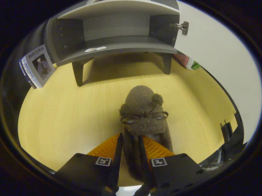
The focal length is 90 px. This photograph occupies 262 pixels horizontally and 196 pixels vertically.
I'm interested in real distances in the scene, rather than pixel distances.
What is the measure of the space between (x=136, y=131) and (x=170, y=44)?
1.126ft

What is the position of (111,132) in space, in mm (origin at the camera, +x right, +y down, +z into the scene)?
(-46, 89, 186)

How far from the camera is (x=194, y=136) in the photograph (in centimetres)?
17.7

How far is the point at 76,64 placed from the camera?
21.6 cm

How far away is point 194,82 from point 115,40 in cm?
37.1

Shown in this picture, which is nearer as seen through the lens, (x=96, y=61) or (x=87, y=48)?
(x=87, y=48)

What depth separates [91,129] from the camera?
0.187m

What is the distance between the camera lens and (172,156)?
62mm

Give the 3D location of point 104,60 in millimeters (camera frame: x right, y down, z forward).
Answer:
(-123, -200, 372)

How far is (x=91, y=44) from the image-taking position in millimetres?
243

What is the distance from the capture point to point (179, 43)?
18.2 cm

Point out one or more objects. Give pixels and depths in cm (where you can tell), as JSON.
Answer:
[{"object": "pale yellow wooden floor", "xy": [66, 114], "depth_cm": 20.5}, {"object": "grey shoe cabinet", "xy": [115, 32]}, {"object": "fuzzy brown slipper", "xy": [144, 114], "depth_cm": 13.8}]

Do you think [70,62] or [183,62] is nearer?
[70,62]

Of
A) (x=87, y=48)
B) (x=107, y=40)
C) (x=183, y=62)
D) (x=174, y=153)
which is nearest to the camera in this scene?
(x=174, y=153)

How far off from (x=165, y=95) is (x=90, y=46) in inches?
12.01

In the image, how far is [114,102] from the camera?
0.237 m

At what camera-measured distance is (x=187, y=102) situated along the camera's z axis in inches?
9.60

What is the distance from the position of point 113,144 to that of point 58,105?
24.5cm
